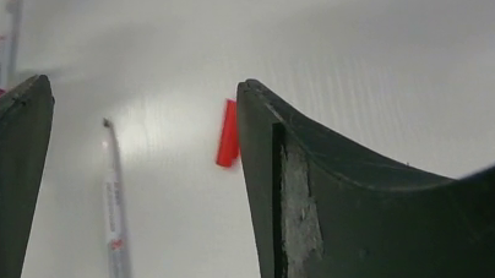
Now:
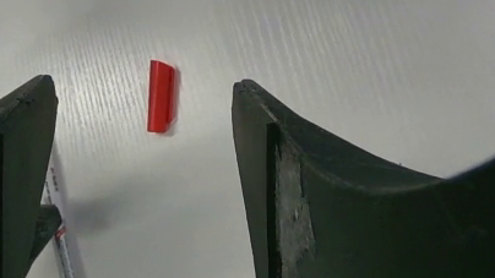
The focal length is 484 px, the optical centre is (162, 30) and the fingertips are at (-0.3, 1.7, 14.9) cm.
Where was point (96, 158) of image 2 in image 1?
[162, 184]
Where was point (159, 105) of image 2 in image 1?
[229, 141]
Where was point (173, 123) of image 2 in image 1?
[238, 158]
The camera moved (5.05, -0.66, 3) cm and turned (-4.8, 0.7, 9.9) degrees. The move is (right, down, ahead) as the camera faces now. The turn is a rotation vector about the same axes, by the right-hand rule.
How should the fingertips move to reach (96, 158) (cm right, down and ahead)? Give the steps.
Match in image 1: (162, 184)
Lens distortion: small
Corrected for the turn = (162, 184) rotated by (4.8, -0.7, -9.9) degrees = (179, 139)
Shift in x = 179 - 96 = 83 px
Pixels from centre = 179 - 162 = 17 px
Depth = (focal length * move right - pixels from centre * move ahead) / shift = (484 * 5.05 - 17 * 3) / 83 = (2444.2 - 51) / 83 = 2393.2 / 83 = 28.8 cm
Right of the camera = (x - centre x) * depth / focal length = (96 - 162) * 28.8 / 484 = -3.9 cm
Down from the camera = (y - centre y) * depth / focal length = (158 - 30) * 28.8 / 484 = 7.6 cm
From the fingertips = (right, down, depth) - fingertips = (-3.9, 7.6, 28.8) - (-0.3, 1.7, 14.9) = (-3.6, 5.9, 13.9) cm
Between the fingers? no
